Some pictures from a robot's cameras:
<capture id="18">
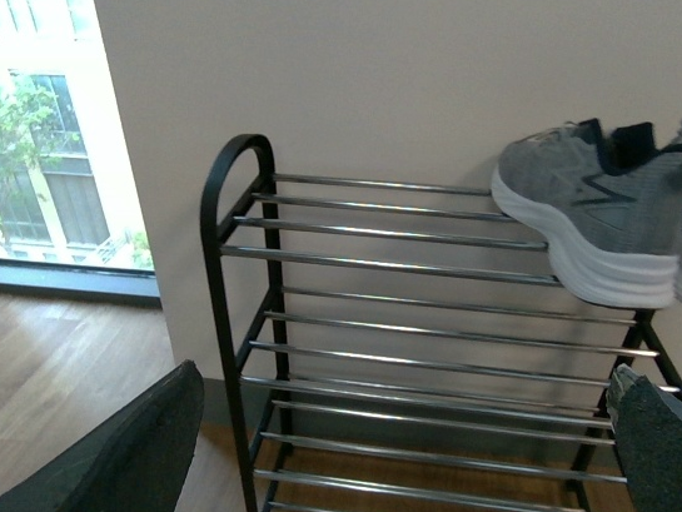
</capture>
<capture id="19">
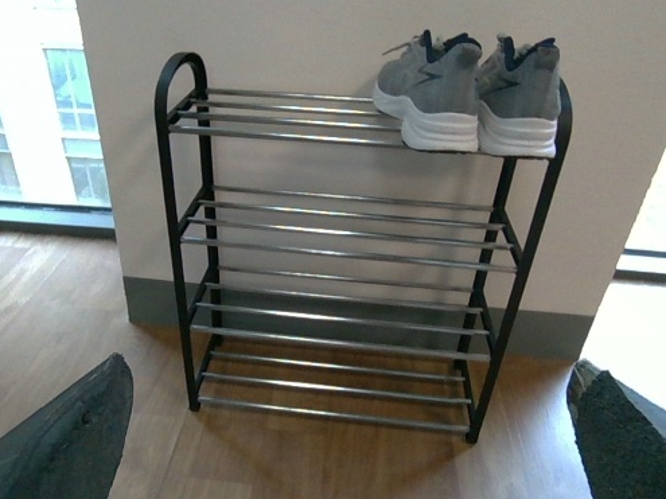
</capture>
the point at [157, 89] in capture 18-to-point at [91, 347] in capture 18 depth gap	529 millimeters
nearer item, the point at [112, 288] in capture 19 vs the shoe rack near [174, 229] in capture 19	the shoe rack near [174, 229] in capture 19
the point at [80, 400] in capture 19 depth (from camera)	81 millimeters
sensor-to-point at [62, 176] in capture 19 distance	1479 millimeters
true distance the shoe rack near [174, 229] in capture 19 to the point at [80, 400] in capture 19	692 millimeters
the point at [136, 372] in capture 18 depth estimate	1013 millimeters
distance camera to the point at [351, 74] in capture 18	513 millimeters
